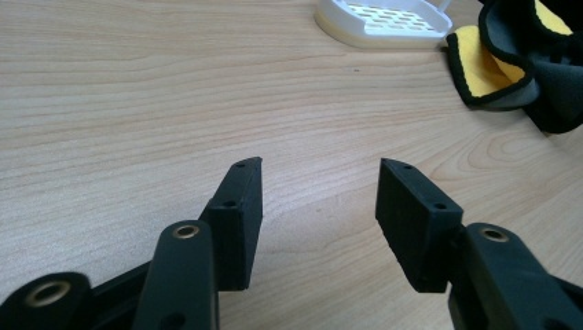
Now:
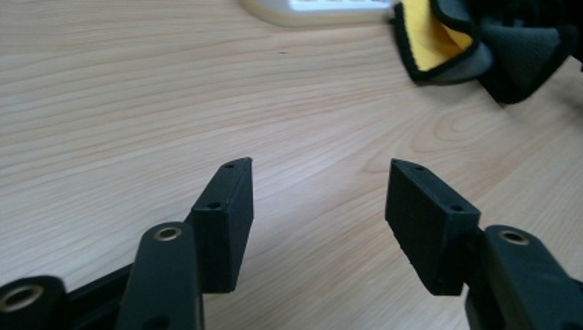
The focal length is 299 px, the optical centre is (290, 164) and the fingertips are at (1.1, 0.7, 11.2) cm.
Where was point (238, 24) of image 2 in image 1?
[318, 42]
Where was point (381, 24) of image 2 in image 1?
[435, 51]
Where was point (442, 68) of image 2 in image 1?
[495, 96]
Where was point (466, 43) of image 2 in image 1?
[518, 75]
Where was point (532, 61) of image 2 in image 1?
[580, 96]
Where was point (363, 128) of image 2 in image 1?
[427, 141]
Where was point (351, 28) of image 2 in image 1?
[411, 53]
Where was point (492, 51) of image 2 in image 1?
[539, 84]
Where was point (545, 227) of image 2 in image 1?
out of view
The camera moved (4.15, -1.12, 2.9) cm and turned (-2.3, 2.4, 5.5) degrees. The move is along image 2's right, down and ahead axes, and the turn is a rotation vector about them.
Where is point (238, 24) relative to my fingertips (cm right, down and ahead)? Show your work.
Match in image 1: (318, 42)
Lens distortion: small
With the camera's turn undone = (318, 42) rotated by (2.3, -2.4, -5.5) degrees = (293, 26)
Disparity in x = 293 - 238 = 55 px
Pixels from centre = 293 - 290 = 3 px
Depth = (focal length × move right - pixels from centre × move ahead) / disparity = (299 × 4.15 - 3 × 2.9) / 55 = (1240.85 - 8.7) / 55 = 1232.15 / 55 = 22.4 cm
Right of the camera = (x - centre x) × depth / focal length = (238 - 290) × 22.4 / 299 = -3.9 cm
Down from the camera = (y - centre y) × depth / focal length = (24 - 164) × 22.4 / 299 = -10.5 cm
Offset = (right, down, depth) - fingertips = (-3.9, -10.5, 22.4) - (1.1, 0.7, 11.2) = (-5.0, -11.2, 11.2) cm
Between the fingers? no
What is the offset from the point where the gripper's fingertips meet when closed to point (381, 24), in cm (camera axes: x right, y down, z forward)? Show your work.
Match in image 1: (435, 51)
Lens distortion: small
With the camera's turn undone = (435, 51) rotated by (2.3, -2.4, -5.5) degrees = (410, 26)
Disparity in x = 410 - 381 = 29 px
Pixels from centre = 410 - 290 = 120 px
Depth = (focal length × move right - pixels from centre × move ahead) / disparity = (299 × 4.15 - 120 × 2.9) / 29 = (1240.85 - 348) / 29 = 892.85 / 29 = 30.8 cm
Right of the camera ≈ 9.5 cm
Down from the camera ≈ -14.6 cm
Offset = (right, down, depth) - fingertips = (9.5, -14.6, 30.8) - (1.1, 0.7, 11.2) = (8.4, -15.3, 19.6) cm
Between the fingers? no
